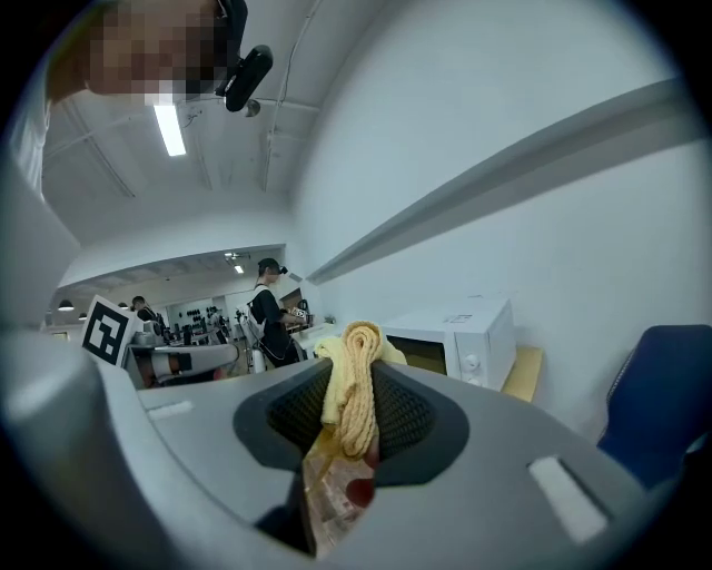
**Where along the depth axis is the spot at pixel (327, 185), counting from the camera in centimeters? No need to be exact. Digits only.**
147

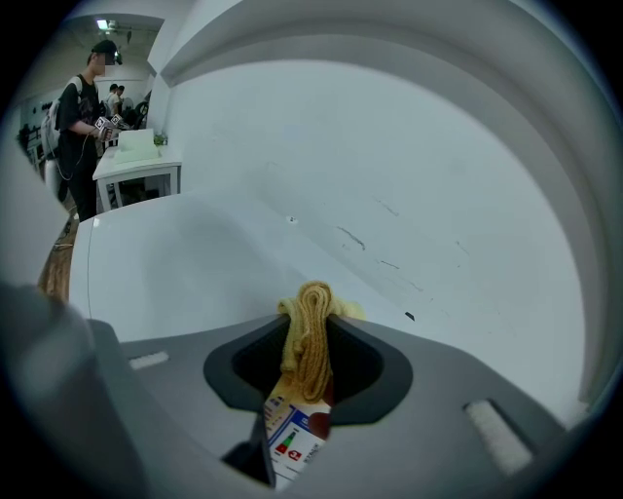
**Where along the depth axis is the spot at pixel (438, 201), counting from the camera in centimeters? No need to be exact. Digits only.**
21

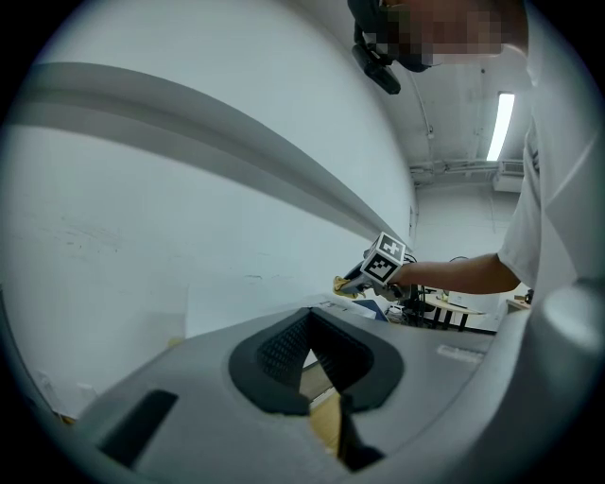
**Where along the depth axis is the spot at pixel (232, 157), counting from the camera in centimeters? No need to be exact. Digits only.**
47

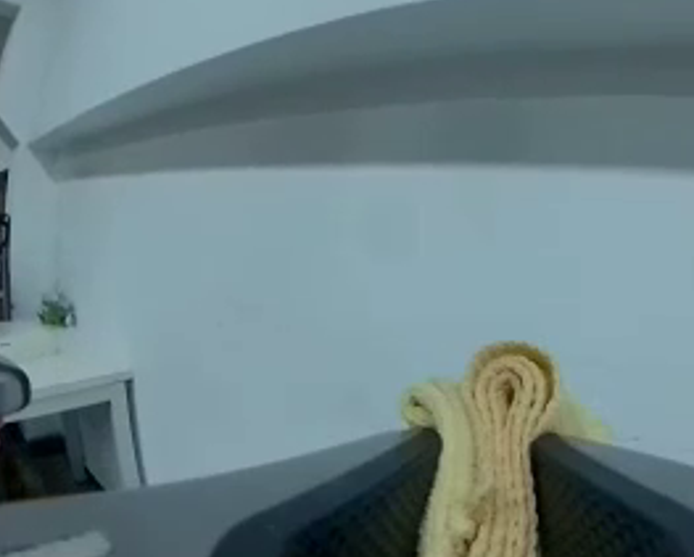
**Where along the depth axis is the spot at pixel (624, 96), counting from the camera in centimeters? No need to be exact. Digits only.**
37

